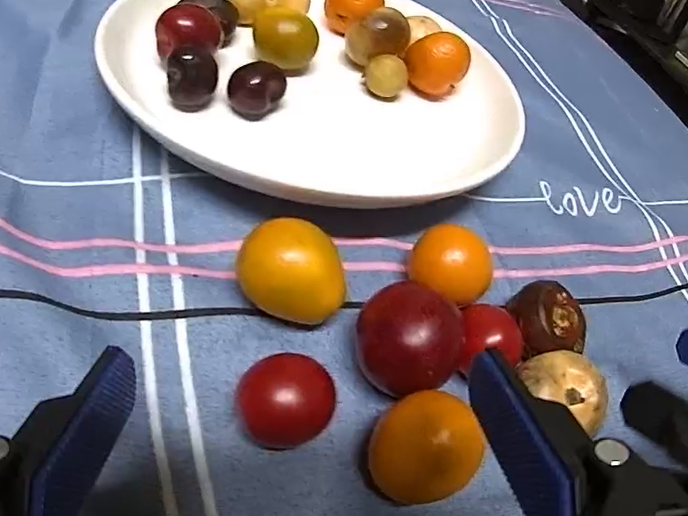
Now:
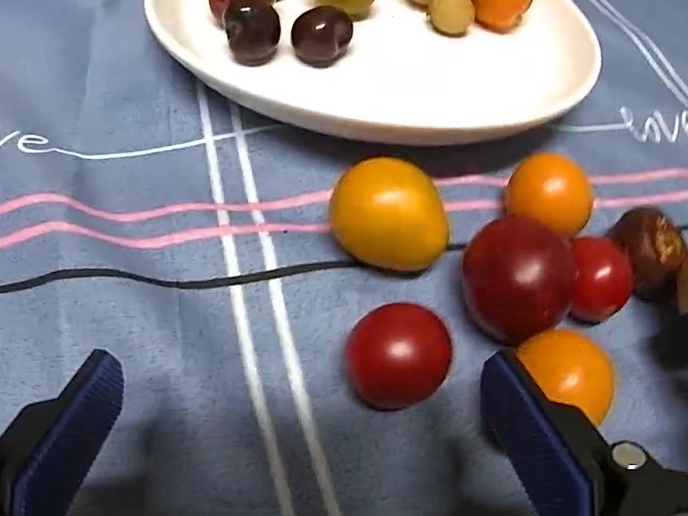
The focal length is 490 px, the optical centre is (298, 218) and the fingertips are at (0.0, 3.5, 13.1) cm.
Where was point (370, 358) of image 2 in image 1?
[258, 401]
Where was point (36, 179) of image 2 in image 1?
out of view
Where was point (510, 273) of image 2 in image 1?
[399, 335]
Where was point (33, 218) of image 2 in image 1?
out of view
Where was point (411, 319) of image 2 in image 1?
[300, 369]
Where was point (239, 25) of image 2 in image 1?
[179, 72]
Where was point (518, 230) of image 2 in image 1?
[413, 296]
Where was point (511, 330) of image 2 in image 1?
[395, 387]
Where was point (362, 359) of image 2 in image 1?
[250, 402]
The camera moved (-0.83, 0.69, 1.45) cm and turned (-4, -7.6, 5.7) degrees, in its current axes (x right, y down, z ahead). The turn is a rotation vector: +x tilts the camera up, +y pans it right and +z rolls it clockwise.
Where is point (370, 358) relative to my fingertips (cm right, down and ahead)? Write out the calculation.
In image 1: (258, 401)
Lens distortion: too large to triangulate
Depth by eye: about 13.1 cm
Right of the camera: about 2.0 cm
Down from the camera: about 3.9 cm
Offset = (right, down, depth) - fingertips = (2.0, 3.9, 13.1) - (0.0, 3.5, 13.1) = (2.0, 0.4, 0.0) cm
Is that point where the fingertips would close? maybe
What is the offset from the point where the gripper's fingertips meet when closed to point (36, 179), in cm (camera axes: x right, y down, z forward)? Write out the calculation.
In image 1: out of view, so can't triangulate
Depth by eye: about 17.9 cm
Right of the camera: about -10.7 cm
Down from the camera: about -1.6 cm
Offset = (right, down, depth) - fingertips = (-10.7, -1.6, 17.9) - (0.0, 3.5, 13.1) = (-10.7, -5.1, 4.8) cm
Is that point where the fingertips would close? no
